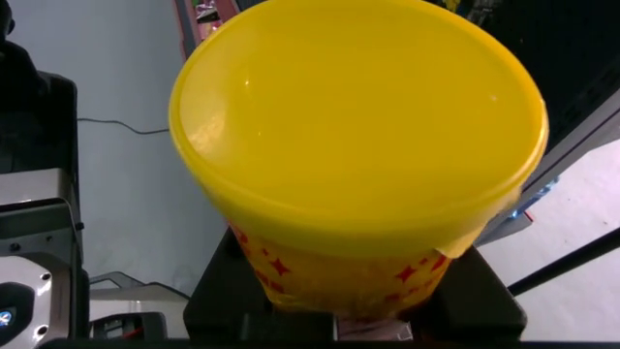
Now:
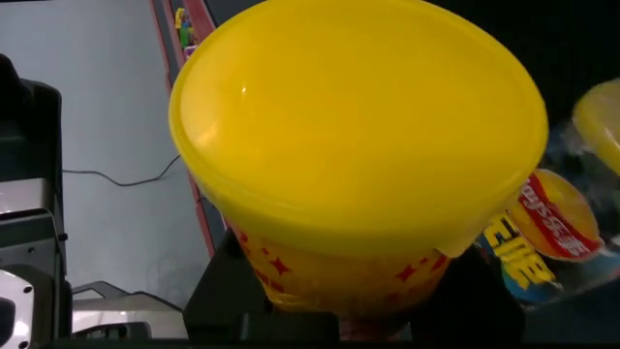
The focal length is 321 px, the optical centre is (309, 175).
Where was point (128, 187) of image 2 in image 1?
[148, 136]
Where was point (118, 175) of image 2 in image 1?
[138, 123]
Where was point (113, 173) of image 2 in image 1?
[133, 123]
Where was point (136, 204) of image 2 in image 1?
[151, 149]
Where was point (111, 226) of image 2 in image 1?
[130, 166]
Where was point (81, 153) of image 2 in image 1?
[106, 107]
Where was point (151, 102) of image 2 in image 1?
[168, 67]
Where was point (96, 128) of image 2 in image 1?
[119, 87]
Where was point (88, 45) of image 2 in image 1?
[115, 18]
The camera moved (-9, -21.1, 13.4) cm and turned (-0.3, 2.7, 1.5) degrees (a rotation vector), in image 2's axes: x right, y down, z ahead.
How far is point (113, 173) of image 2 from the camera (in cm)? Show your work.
Same point in image 1: (133, 123)
Lens distortion: small
With the camera's turn undone = (133, 123) rotated by (0.3, -2.7, -1.5) degrees = (111, 125)
Shift in y = 125 - 173 = -48 px
Pixels from centre = 125 - 175 = -50 px
Depth = (focal length · move down - pixels from centre · move ahead) / shift = (321 · (-21.1) - (-50) · 13.4) / (-48) = (-6773.1 - (-670)) / (-48) = -6103.1 / (-48) = 127.1 cm
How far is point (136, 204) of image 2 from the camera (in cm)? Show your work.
Same point in image 1: (151, 149)
Lens distortion: small
With the camera's turn undone = (151, 149) rotated by (0.3, -2.7, -1.5) degrees = (131, 151)
Shift in y = 151 - 204 = -53 px
Pixels from centre = 151 - 175 = -24 px
Depth = (focal length · move down - pixels from centre · move ahead) / shift = (321 · (-21.1) - (-24) · 13.4) / (-53) = (-6773.1 - (-321.6)) / (-53) = -6451.5 / (-53) = 121.7 cm
